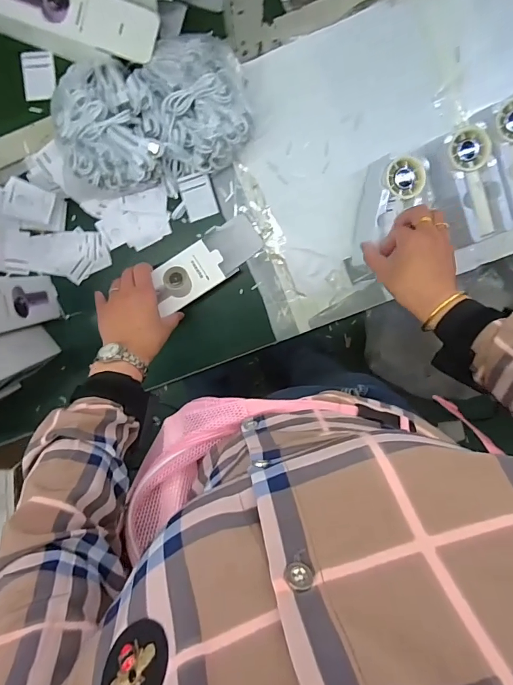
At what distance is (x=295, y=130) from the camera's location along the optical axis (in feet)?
1.937

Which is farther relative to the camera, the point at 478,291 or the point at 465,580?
the point at 478,291

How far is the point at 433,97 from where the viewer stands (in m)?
0.580

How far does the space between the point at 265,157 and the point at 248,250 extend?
0.466 ft

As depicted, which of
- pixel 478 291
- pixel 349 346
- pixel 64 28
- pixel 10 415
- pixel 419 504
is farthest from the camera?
pixel 349 346

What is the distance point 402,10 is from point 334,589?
723 millimetres

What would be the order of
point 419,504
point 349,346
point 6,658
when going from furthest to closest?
1. point 349,346
2. point 6,658
3. point 419,504

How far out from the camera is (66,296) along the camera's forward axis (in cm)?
64.4

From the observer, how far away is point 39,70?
0.582 metres

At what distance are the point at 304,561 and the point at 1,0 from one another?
74.2cm

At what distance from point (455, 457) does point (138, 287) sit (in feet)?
1.411

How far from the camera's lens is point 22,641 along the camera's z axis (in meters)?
0.244

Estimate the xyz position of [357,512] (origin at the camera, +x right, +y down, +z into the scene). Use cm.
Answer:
(5.0, 8.3, 20.1)

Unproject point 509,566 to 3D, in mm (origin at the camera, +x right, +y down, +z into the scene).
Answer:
(103, 91, 168)

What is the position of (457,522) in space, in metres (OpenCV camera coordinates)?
(0.090, 0.080, 0.184)

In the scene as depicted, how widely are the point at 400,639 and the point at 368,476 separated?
6.9 cm

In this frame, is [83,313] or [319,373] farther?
[319,373]

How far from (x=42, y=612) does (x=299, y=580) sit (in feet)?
0.623

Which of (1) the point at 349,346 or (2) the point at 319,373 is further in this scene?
(1) the point at 349,346

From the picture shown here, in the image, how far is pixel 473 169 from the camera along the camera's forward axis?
564mm

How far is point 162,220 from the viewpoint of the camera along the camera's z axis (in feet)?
2.017

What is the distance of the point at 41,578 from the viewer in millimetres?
286

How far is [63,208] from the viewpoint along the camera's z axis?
60.2 cm
